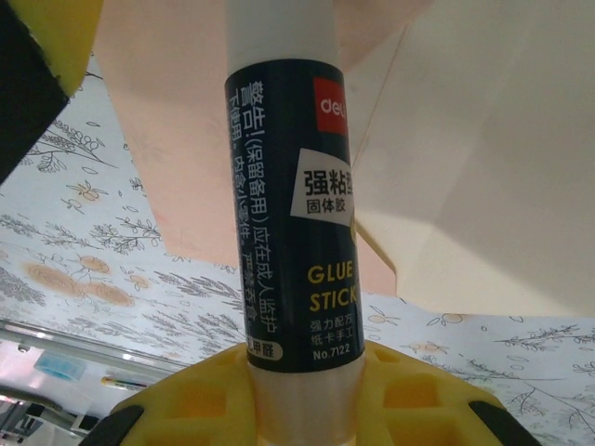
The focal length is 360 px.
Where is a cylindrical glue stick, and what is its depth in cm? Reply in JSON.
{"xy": [284, 85], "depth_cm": 6.3}
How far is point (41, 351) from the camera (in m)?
0.39
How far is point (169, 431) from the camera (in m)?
0.06
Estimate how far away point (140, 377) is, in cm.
38.3
